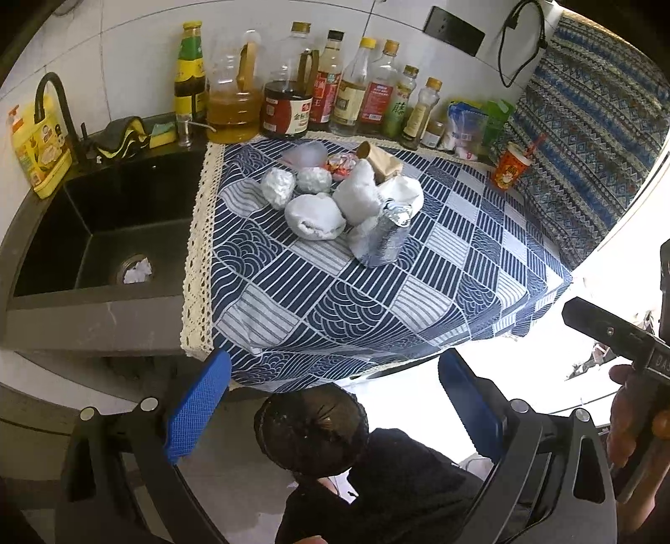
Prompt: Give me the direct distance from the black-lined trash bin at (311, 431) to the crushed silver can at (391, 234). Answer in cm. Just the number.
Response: 52

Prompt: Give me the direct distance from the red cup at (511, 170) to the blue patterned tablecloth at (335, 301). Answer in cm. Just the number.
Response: 63

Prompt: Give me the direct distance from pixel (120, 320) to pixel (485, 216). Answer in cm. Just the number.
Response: 68

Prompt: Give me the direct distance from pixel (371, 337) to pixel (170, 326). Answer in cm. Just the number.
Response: 24

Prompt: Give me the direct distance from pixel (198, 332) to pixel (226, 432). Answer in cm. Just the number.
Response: 87

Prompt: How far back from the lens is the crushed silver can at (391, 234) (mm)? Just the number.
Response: 296

